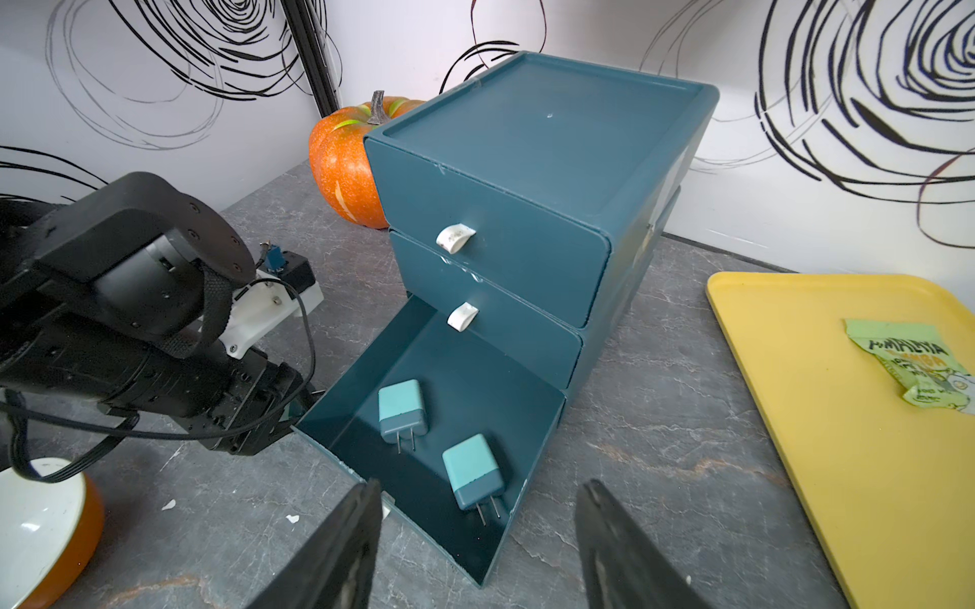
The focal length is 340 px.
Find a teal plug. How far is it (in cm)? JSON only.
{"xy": [401, 400], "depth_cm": 32.6}
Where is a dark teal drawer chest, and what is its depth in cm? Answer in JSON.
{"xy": [529, 172], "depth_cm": 20.5}
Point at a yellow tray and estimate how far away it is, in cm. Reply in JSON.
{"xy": [878, 460], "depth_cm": 30.1}
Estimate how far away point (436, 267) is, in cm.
28.5
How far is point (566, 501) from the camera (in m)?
0.29
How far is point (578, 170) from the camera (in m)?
0.20
